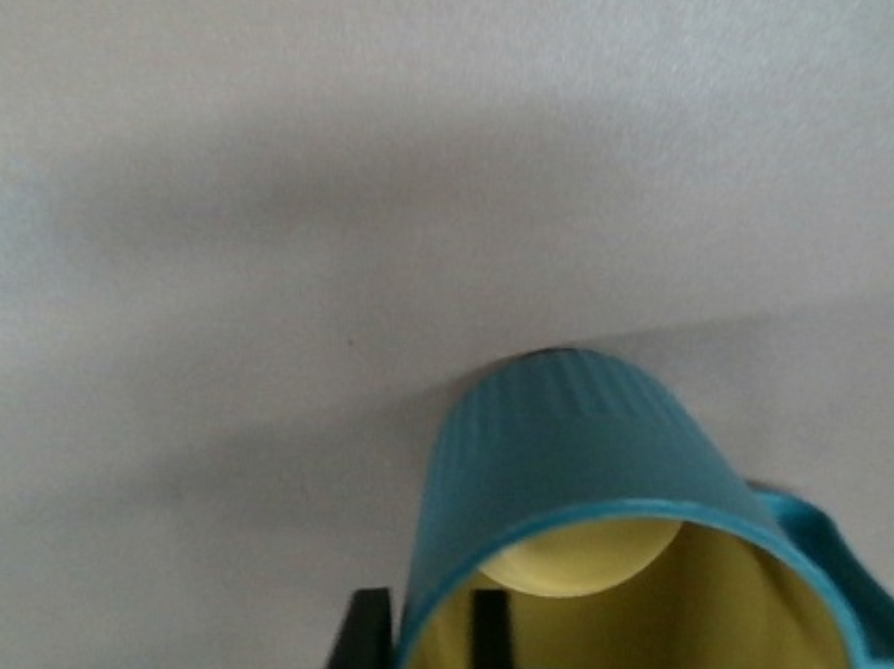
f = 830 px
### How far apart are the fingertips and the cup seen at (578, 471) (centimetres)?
about 4.9 centimeters

